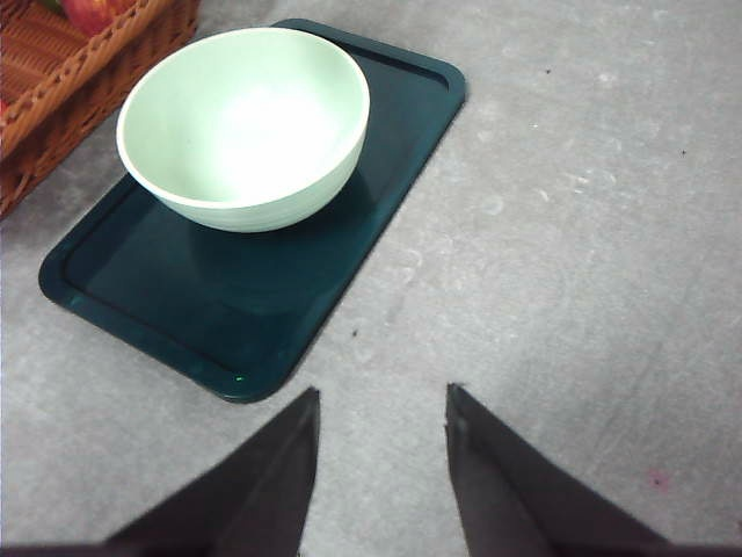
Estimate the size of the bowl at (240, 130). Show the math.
Real size ≈ 12.6 cm
Edges: (122, 107), (360, 146)
Size in pixels = sqrt((360 - 122)^2 + (146 - 107)^2) = 241 px
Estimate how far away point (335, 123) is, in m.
0.309
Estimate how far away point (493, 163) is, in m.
0.334
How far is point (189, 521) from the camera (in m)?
0.071
